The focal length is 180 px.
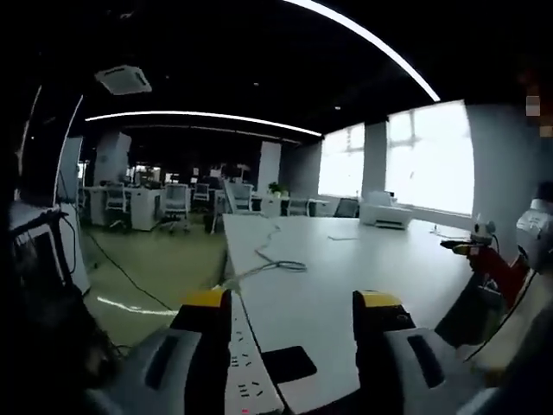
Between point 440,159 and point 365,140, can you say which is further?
point 365,140

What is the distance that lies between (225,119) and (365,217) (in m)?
4.55

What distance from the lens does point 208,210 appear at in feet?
16.47

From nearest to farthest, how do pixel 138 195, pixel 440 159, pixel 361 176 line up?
pixel 440 159 → pixel 138 195 → pixel 361 176

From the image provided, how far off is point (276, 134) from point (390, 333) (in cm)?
576.9

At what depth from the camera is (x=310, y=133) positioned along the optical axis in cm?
466.0

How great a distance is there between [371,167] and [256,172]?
3.54m

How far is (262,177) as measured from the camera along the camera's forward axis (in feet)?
18.43

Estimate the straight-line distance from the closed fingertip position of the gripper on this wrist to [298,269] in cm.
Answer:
34.0

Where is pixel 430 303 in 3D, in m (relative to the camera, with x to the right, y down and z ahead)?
(0.304, 0.205, 0.256)

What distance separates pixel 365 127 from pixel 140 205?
475.4 centimetres

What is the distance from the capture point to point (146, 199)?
2.54m

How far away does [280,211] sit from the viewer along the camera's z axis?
3566 mm

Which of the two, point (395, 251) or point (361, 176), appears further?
point (361, 176)

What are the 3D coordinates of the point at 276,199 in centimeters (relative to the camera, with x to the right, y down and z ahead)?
(-22.1, -15.2, 351.2)

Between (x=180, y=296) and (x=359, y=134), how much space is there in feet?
14.04

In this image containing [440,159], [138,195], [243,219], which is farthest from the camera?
[138,195]

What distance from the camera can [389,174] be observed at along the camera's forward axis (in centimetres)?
298.1

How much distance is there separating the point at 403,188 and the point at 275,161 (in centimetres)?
412.8

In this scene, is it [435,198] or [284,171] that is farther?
[284,171]

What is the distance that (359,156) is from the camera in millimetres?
3715

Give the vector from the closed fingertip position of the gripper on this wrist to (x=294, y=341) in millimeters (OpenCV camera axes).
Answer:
(10, 132, 72)

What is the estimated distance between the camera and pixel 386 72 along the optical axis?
5.989 ft

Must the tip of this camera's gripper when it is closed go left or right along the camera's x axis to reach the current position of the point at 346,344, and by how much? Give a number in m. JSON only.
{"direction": "right", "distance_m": 0.082}

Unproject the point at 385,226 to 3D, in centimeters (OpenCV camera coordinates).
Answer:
(75.2, 15.3, 125.3)

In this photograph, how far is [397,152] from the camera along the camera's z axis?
9.206 ft

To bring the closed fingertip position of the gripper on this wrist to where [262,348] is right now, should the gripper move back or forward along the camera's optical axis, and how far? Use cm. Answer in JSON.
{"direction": "forward", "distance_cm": 5.4}
